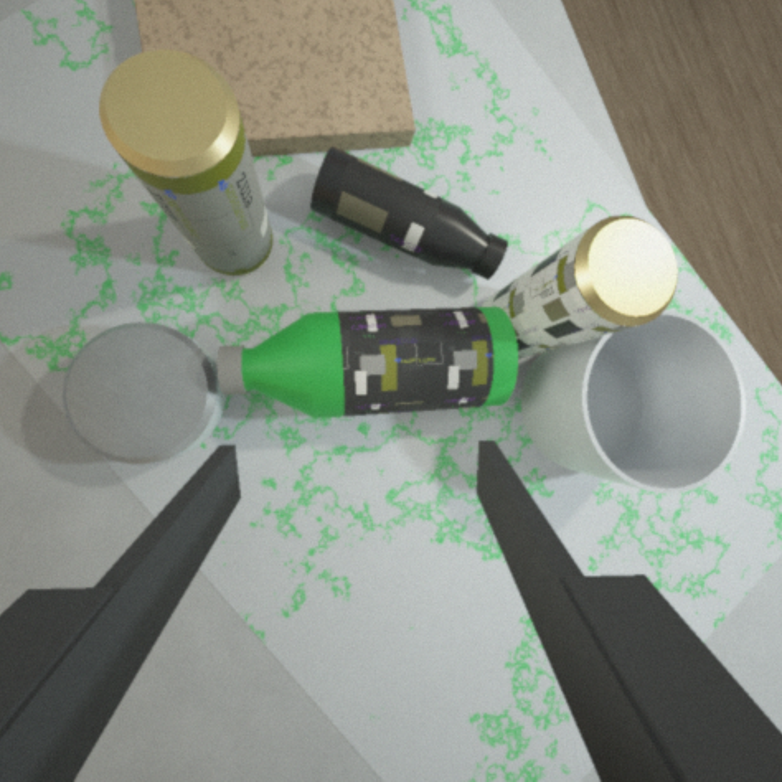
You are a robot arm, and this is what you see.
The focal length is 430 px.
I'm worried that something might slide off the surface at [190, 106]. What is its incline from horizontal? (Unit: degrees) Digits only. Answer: 0
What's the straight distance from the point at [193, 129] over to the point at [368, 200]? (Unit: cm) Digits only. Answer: 12.5
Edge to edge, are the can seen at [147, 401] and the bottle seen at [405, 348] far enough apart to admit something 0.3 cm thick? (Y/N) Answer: Y.
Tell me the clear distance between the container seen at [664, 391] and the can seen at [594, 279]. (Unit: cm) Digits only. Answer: 0.4
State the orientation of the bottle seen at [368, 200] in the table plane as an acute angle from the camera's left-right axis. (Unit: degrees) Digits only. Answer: 22
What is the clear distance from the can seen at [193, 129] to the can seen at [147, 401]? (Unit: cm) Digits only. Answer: 4.8
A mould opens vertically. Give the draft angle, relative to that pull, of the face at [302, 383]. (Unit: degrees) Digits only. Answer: 51
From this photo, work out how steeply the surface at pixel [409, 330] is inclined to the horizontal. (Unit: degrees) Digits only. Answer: 27
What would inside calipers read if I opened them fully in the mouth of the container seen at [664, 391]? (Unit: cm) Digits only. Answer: 10.3
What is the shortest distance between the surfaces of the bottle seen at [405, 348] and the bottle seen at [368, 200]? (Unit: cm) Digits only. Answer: 2.5
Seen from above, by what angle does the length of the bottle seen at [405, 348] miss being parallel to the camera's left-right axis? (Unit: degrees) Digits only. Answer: 4
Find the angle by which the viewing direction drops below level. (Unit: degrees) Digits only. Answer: 80
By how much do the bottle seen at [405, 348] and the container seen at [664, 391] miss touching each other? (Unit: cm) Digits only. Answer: 3.0
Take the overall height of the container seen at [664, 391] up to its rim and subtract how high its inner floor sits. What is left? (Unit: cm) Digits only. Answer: 7.9
